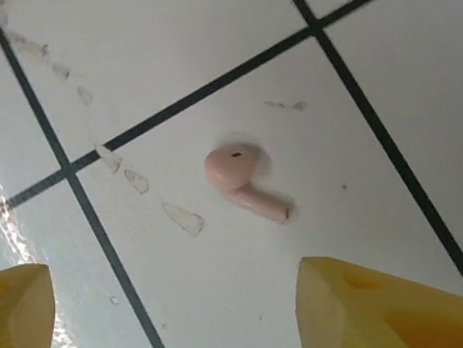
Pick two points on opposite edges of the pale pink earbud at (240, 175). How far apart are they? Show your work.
Physical size ~ 2.6 cm
Edge pixels: (224, 146), (262, 214)
Size in pixels = sqrt((262 - 224)**2 + (214 - 146)**2) = 78 px
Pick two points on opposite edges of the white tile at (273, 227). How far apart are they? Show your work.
Physical size ~ 9.3 cm
Edge pixels: (143, 298), (389, 166)
Size in pixels = sqrt((389 - 143)**2 + (298 - 166)**2) = 279 px
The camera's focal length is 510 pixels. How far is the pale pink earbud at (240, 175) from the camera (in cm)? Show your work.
Distance = focal length * physical size / size in pixels = 510 * 2.6 / 78 = 17.0 cm
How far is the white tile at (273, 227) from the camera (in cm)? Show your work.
Distance = focal length * physical size / size in pixels = 510 * 9.3 / 279 = 17.0 cm
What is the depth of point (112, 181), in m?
0.18
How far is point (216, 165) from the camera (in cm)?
17.2
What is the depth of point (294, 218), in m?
0.17
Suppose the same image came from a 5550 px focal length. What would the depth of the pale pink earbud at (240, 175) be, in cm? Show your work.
Distance = focal length * physical size / size in pixels = 5550 * 2.6 / 78 = 185.0 cm
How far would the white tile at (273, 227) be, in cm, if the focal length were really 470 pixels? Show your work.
Distance = focal length * physical size / size in pixels = 470 * 9.3 / 279 = 15.7 cm
